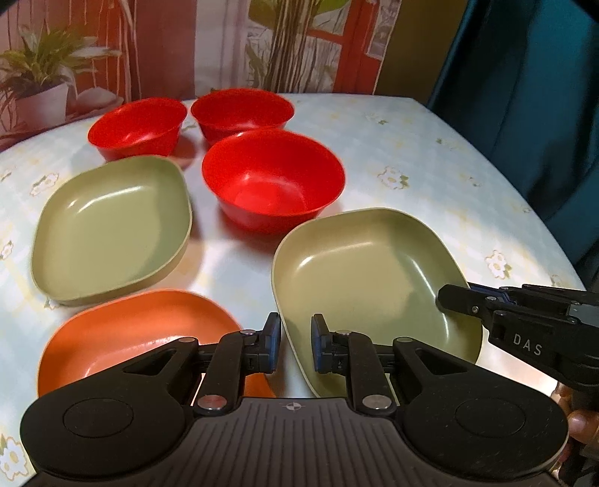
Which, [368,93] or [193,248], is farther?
[368,93]

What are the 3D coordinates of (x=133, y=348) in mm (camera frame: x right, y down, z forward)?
(-103, 62, 152)

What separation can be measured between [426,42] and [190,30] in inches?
21.39

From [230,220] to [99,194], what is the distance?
137mm

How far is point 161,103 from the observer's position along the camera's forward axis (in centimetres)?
27.3

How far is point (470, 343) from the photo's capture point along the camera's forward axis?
0.167 metres

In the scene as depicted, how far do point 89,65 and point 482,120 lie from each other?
765mm

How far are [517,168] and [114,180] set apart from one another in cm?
61.1

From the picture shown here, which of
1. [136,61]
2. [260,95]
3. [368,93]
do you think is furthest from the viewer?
[368,93]

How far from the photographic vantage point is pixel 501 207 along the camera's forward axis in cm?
32.8

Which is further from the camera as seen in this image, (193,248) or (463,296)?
(193,248)

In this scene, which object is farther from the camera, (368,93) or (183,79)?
(368,93)

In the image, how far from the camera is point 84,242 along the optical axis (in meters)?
0.193

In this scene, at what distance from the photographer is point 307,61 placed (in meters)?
0.452

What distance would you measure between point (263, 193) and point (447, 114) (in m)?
0.596

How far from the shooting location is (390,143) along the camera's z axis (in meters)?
0.368

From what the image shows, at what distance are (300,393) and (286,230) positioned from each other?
11.6cm

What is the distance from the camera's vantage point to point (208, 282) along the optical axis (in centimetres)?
19.7

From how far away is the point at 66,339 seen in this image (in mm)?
125

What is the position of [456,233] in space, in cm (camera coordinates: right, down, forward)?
(18.0, -2.2, 27.2)

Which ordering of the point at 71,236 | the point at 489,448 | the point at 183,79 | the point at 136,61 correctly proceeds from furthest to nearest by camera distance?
the point at 183,79 > the point at 136,61 > the point at 71,236 > the point at 489,448

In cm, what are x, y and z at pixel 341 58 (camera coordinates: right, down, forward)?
(9.6, -39.1, 45.9)

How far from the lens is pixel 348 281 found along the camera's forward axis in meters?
0.202
